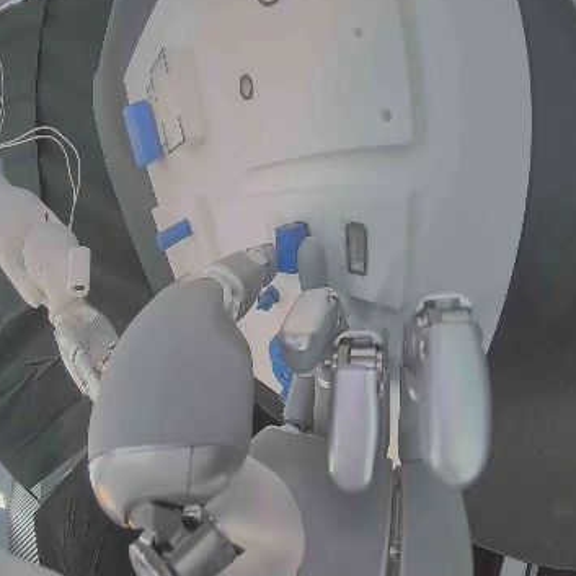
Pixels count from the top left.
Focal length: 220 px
How far away from the viewer does point column 85, row 232 sit in cm?

73.0

Point column 317, row 149 is how far from the camera in cm?

10.3

Estimate how far point column 317, row 149 lies from point column 85, row 232 in the physical scene. (in cm)

111.8

What distance separates point column 245, row 224 from the camera in cm?

16.9

Nearer to camera: point column 279, row 314, or point column 358, row 206?

point column 358, row 206

Could you estimate how far point column 416, row 105 is from the camera in cm?

7.1

what is distance between point column 416, row 105 and point column 279, row 314
(in cm)

16.5

How far from the camera would you say point column 265, row 209 is in cm?

14.8

